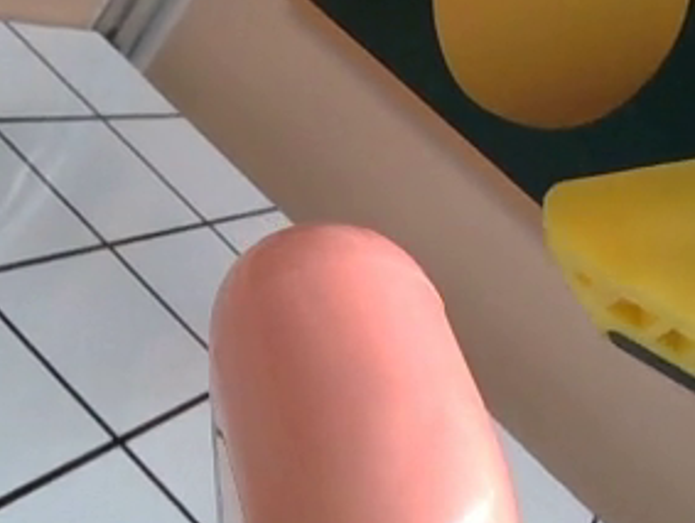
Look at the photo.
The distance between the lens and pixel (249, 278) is 0.084 m.
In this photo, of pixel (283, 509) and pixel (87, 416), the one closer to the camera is pixel (283, 509).
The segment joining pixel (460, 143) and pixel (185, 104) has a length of 0.233 m.
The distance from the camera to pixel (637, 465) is 0.684 m.
